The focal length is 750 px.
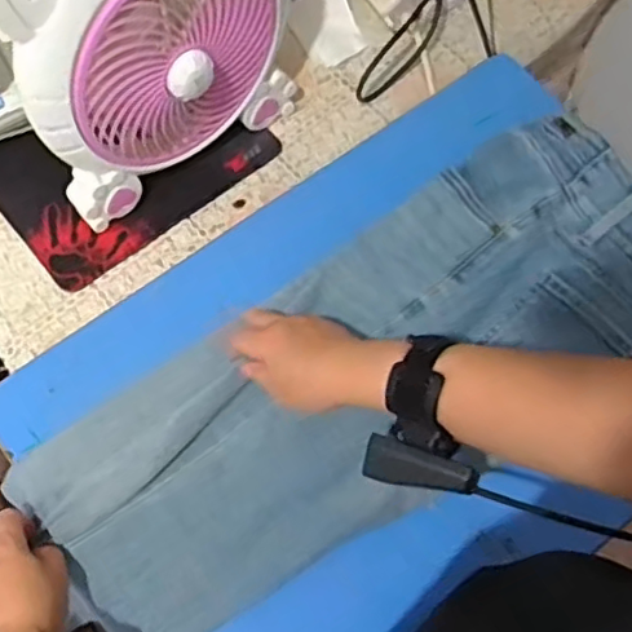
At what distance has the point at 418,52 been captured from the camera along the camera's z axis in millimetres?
766

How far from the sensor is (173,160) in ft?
2.242

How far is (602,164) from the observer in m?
0.664

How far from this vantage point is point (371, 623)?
54.7 cm

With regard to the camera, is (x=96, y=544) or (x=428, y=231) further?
(x=428, y=231)

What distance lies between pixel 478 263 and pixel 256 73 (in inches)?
9.87

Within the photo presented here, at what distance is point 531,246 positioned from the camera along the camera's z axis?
0.653m

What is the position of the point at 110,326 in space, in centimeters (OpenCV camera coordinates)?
(-18.0, 0.9, 64.9)

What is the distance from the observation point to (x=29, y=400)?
0.593m

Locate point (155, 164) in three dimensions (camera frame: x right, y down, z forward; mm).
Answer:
(-141, -131, 664)

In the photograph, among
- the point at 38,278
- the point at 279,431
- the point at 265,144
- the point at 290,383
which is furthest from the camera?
the point at 265,144

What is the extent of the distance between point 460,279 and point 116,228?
0.302 meters

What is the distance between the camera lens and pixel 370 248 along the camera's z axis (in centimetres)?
63.2

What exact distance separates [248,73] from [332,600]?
17.14 inches

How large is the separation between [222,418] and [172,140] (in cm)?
24.8

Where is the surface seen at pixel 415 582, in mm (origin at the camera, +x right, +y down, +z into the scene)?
(74, 198, 554)

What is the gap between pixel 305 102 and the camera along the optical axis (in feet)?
2.468

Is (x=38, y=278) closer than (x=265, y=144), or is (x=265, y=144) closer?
(x=38, y=278)

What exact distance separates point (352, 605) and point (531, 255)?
320 millimetres

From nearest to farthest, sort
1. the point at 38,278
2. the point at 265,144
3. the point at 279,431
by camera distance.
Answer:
the point at 279,431 → the point at 38,278 → the point at 265,144

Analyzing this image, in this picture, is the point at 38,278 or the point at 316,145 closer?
the point at 38,278

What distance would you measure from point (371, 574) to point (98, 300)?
32.5cm

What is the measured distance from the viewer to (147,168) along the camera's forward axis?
26.03 inches
